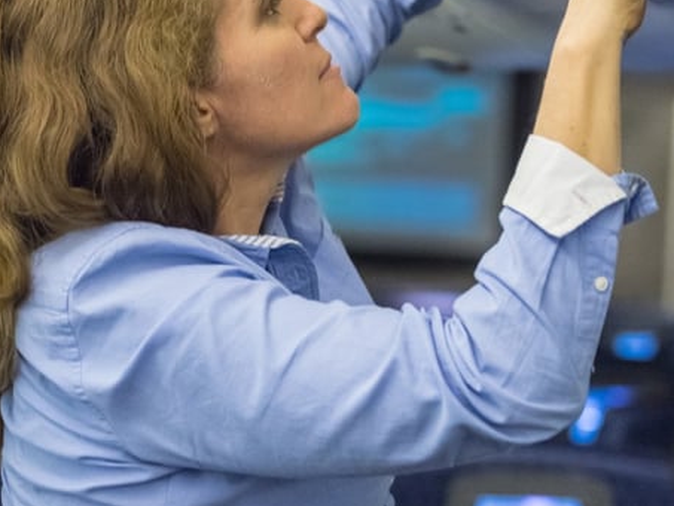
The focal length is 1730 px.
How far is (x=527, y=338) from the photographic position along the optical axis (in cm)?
134

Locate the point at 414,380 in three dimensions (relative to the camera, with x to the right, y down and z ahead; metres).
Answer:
(0.06, 0.10, 1.36)

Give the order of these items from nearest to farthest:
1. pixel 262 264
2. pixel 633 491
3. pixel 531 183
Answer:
pixel 531 183 < pixel 262 264 < pixel 633 491

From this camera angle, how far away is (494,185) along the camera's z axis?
7.97m

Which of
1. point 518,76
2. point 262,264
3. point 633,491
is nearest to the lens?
point 262,264

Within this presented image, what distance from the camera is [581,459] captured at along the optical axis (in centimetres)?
300

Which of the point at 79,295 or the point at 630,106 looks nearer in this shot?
the point at 79,295

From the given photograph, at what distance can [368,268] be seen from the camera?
7988 mm

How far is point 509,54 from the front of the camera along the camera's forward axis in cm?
284

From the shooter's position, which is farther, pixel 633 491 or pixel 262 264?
pixel 633 491

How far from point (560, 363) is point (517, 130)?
21.7 ft

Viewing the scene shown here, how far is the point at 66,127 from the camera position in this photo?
1510 mm

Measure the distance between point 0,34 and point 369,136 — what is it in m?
6.20

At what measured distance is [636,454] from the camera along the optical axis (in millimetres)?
3386

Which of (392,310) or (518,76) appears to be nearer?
(392,310)

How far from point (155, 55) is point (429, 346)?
1.21ft

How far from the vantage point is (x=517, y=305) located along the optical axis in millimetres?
1348

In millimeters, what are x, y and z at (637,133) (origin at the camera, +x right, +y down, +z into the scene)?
(1529, -609, 8722)

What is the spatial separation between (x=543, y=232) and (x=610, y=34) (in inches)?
8.1

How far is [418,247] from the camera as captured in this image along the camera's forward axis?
796 centimetres

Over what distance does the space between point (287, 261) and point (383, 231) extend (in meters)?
6.28

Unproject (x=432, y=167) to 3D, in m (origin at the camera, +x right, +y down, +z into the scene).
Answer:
(0.43, -0.39, 7.85)

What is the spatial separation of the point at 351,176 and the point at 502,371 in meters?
6.50
